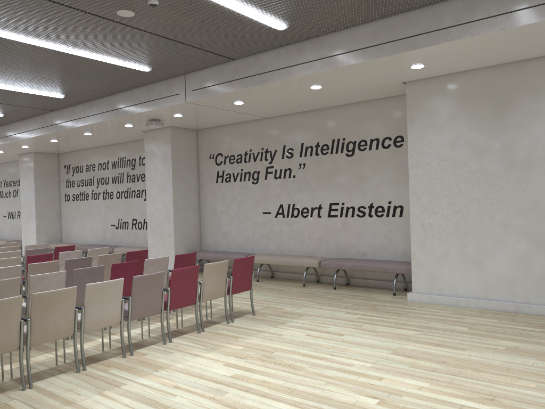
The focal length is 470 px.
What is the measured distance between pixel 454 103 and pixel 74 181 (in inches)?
484

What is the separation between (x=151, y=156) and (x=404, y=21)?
7.30m

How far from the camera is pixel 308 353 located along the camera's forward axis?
5.16m

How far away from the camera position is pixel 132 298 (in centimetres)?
529

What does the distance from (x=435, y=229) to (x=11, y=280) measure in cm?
586

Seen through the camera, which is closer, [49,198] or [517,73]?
[517,73]

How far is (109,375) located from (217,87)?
499cm

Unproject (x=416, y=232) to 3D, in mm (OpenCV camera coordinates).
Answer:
(2292, 446, 7513)

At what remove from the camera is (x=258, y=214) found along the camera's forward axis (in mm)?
10596

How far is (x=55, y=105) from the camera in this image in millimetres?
10662

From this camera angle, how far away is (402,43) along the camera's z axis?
599cm

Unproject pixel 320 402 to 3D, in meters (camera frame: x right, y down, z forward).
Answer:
(0.39, 1.63, 3.89)

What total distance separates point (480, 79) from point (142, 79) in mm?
5764

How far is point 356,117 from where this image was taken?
29.7 ft

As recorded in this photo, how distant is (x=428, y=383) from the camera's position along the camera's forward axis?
4.23 m

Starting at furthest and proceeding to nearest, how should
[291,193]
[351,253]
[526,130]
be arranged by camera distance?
[291,193] > [351,253] > [526,130]

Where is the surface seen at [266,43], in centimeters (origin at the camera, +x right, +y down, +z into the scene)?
(-9, -238, 698)

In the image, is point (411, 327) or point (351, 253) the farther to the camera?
point (351, 253)

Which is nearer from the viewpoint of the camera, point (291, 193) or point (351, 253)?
point (351, 253)

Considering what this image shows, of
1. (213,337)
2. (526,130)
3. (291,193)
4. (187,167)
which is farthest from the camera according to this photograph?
(187,167)

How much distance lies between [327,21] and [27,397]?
17.7 feet

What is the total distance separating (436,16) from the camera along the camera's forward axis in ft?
18.7

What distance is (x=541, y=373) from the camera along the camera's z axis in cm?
438
